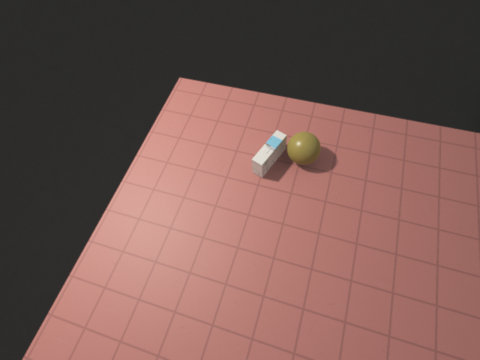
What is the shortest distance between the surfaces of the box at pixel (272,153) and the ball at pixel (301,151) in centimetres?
0.6 centimeters

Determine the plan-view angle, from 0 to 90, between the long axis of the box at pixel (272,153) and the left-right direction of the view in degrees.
53 degrees

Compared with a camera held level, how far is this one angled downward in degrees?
60 degrees

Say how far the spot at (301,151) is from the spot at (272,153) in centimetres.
4.8 centimeters

